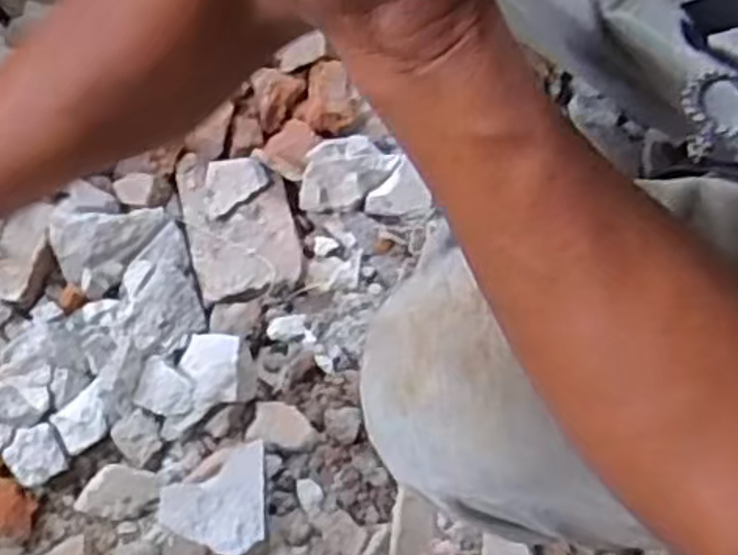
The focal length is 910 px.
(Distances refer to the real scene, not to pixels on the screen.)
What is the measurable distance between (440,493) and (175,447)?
0.352m

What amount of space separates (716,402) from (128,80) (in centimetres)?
26.8

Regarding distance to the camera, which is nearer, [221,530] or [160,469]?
[221,530]

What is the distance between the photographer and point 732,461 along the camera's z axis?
0.321m

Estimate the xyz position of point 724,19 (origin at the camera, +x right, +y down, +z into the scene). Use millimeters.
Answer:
(196, -145, 537)

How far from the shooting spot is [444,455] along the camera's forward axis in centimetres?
38.4

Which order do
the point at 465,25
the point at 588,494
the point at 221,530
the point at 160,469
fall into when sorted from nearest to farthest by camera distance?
the point at 465,25 → the point at 588,494 → the point at 221,530 → the point at 160,469

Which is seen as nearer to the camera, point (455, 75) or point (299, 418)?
point (455, 75)

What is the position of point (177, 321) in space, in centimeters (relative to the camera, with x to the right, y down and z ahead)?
(-15.5, 3.5, 72.4)

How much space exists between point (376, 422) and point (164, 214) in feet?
1.279

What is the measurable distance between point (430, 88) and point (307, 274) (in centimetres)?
46.1

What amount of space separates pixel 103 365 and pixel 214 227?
144mm

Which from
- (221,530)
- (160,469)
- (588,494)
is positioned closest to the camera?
(588,494)

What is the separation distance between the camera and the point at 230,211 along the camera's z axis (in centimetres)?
74.9

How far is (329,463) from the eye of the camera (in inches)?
26.86

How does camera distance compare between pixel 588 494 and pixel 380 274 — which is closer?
pixel 588 494

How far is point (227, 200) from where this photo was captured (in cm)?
75.0

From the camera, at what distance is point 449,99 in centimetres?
29.9

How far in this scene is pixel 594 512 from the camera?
39.6 cm

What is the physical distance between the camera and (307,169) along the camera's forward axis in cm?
73.2

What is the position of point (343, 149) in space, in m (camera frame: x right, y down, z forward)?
(-0.022, -0.105, 0.746)

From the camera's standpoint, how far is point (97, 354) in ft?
2.335

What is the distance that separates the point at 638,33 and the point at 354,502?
1.219 feet
